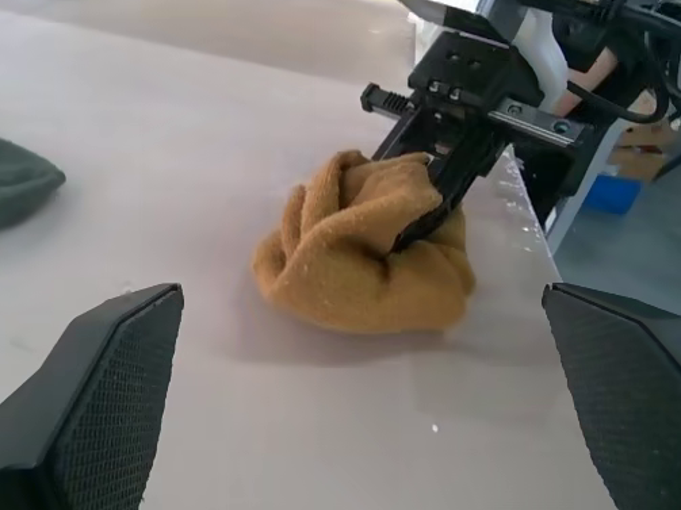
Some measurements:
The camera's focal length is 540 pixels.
The depth of the spot at pixel (163, 344) is 89 mm.
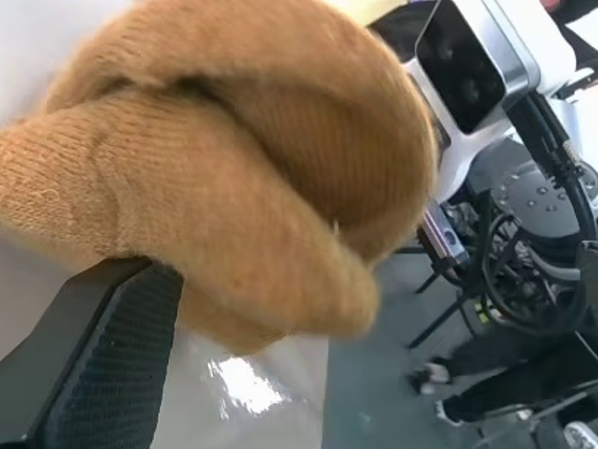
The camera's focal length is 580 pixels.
The depth of the spot at pixel (239, 21) is 88 mm.
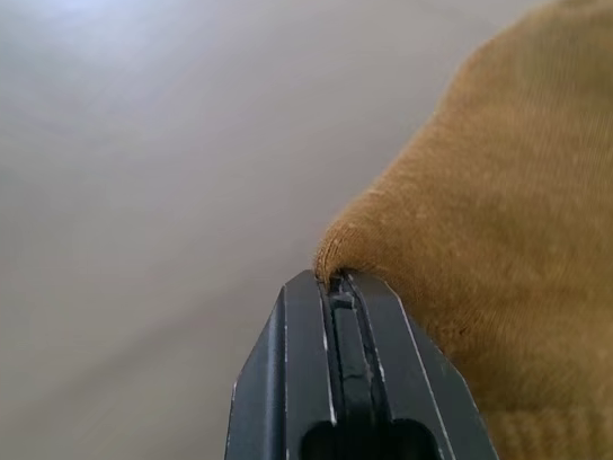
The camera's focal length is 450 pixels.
The depth of the spot at pixel (584, 440) is 83 mm.
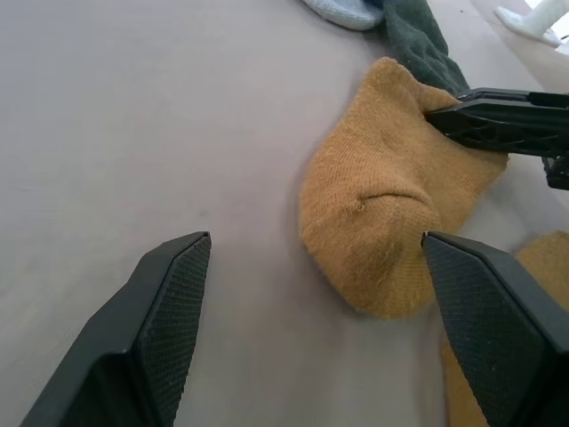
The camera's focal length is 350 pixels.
The depth of the spot at pixel (427, 336) is 124 mm.
